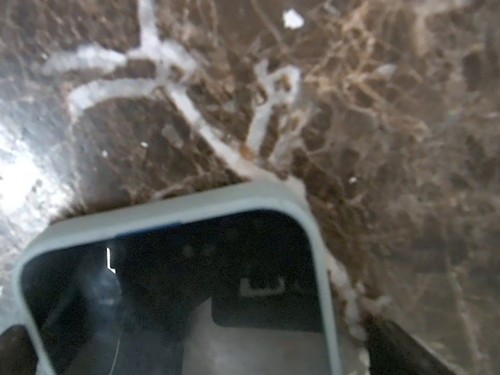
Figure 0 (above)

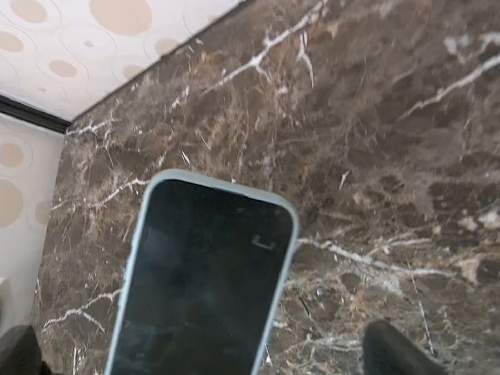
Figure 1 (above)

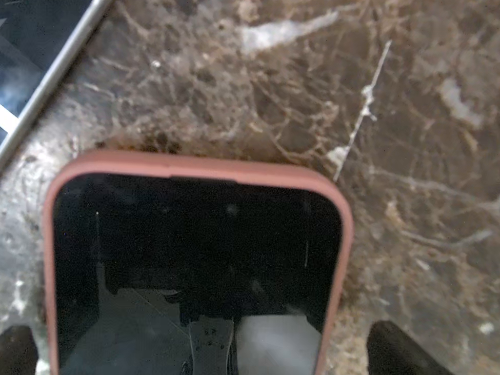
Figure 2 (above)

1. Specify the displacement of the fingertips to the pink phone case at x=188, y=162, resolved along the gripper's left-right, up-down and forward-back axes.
0.2 centimeters left / 4.8 centimeters up / 0.8 centimeters forward
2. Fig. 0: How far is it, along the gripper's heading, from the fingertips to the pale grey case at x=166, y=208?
0.6 centimeters
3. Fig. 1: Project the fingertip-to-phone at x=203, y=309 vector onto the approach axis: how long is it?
5.3 centimeters
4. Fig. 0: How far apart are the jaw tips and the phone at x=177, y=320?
1.1 centimeters
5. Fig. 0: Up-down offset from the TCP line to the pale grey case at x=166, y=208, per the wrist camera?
3.8 centimeters up
